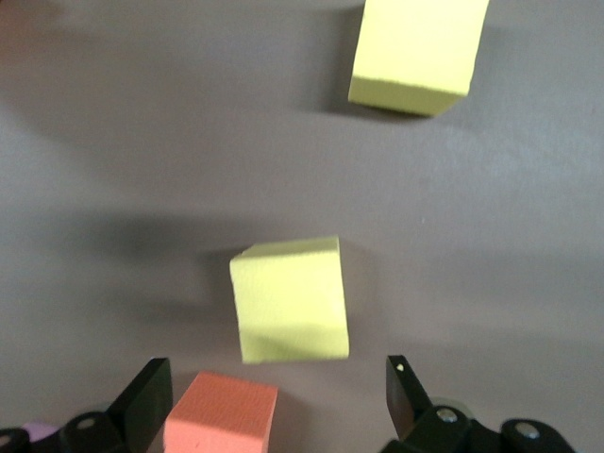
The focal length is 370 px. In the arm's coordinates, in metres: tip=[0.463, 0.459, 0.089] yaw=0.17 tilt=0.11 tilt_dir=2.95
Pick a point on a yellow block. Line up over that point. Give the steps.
Yellow block: pixel (290, 300)
Spot straight below the gripper: (289, 334)
Offset right in the picture: about 0.001 m
Offset up in the picture: about 0.018 m
Picture right, in the arm's axes = (cos(yaw), sin(yaw)) = (cos(0.17), sin(0.17)) = (0.986, 0.169)
Picture up, in the arm's axes = (-sin(yaw), cos(yaw)) = (-0.169, 0.986)
Move = offset right * picture right + offset up * picture up = 0.001 * (0.986, 0.169) + 0.018 * (-0.169, 0.986) = (-0.002, 0.018) m
New position = tip + move = (0.463, 0.459) + (-0.002, 0.018) = (0.461, 0.477) m
Distance to move = sqrt((-0.002)^2 + 0.018^2) = 0.018 m
Lined up to begin with (within 0.02 m)? 0.018 < 0.02, so yes
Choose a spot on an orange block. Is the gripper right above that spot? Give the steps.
Orange block: pixel (222, 413)
Spot straight below the gripper: (289, 334)
Offset right in the picture: about -0.046 m
Offset up in the picture: about -0.059 m
Picture right, in the arm's axes = (cos(yaw), sin(yaw)) = (cos(0.17), sin(0.17)) = (0.986, 0.169)
Picture up, in the arm's axes = (-sin(yaw), cos(yaw)) = (-0.169, 0.986)
Move = offset right * picture right + offset up * picture up = -0.046 * (0.986, 0.169) + (-0.059) * (-0.169, 0.986) = (-0.035, -0.066) m
New position = tip + move = (0.463, 0.459) + (-0.035, -0.066) = (0.428, 0.393) m
Distance to move = sqrt((-0.035)^2 + (-0.066)^2) = 0.075 m
Lined up (within 0.02 m)? 0.075 >= 0.02, so no
